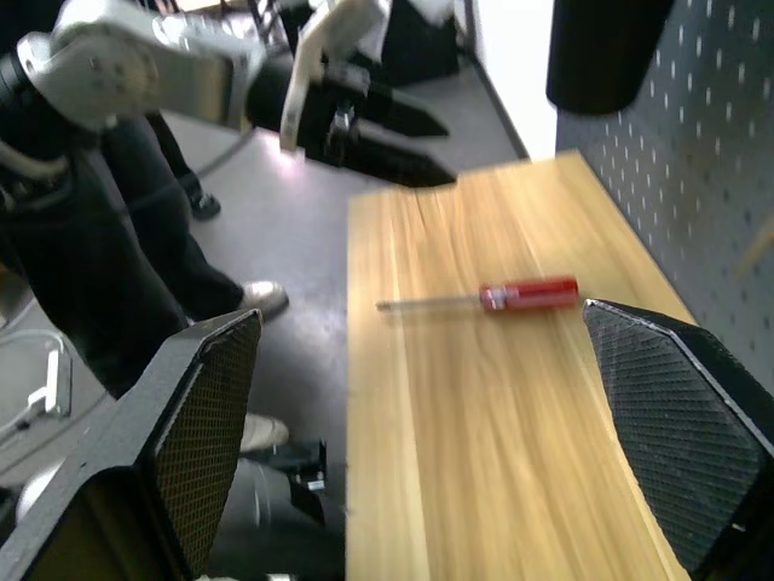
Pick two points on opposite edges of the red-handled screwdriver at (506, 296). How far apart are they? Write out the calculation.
Actual span ≈ 18.0 cm
Edge pixels: (378, 308), (579, 290)
Span in the image = √((579 − 378)² + (308 − 290)²) = 202 px
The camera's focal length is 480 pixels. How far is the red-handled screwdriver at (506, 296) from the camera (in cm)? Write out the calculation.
Distance from the camera = focal length × actual span ÷ span in the image = 480 × 18.0 ÷ 202 = 42.8 cm
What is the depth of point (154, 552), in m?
0.064
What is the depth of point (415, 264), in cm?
49.0
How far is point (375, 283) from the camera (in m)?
0.484
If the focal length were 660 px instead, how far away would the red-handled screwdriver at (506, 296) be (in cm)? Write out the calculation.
Distance from the camera = focal length × actual span ÷ span in the image = 660 × 18.0 ÷ 202 = 58.8 cm
